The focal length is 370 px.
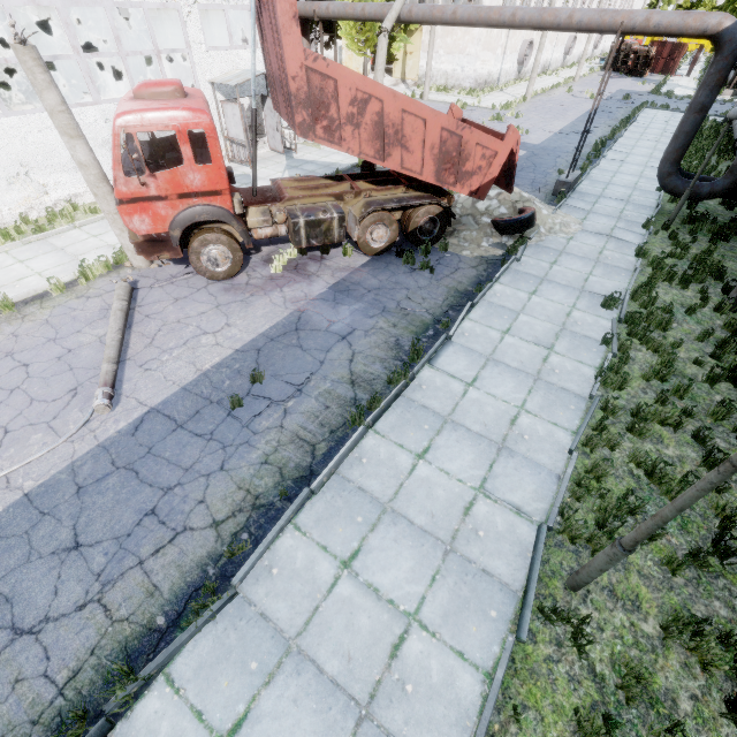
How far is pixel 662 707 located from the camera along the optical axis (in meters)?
3.91

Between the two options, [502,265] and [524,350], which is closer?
[524,350]

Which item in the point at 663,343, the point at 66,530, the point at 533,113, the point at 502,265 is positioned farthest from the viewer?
the point at 533,113

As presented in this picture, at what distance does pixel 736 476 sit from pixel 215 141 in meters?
11.2

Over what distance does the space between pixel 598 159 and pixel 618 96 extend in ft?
76.5

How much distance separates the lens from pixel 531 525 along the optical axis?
5.26 m

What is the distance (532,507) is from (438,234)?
8.25m

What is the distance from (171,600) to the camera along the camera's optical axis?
450cm

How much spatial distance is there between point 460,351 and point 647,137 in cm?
2494

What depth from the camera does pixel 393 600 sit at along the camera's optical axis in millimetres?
4555

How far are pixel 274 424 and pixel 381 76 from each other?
15315 mm

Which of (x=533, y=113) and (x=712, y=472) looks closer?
(x=712, y=472)

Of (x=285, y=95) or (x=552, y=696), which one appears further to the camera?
(x=285, y=95)

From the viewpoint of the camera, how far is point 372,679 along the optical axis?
3986 millimetres

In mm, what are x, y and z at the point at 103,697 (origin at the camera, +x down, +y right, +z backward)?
(3443, -2780, -3859)

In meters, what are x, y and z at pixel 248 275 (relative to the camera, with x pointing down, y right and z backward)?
(-2.49, -3.24, -9.91)

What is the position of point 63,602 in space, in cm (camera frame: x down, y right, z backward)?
(283, -368, -445)

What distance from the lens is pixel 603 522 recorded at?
5.10 metres

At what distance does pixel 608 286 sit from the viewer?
9.88 metres

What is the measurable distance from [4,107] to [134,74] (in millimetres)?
11981

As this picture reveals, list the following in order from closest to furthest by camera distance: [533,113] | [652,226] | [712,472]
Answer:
[712,472], [652,226], [533,113]

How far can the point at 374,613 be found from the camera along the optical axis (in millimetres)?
4434

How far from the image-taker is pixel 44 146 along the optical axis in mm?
11641
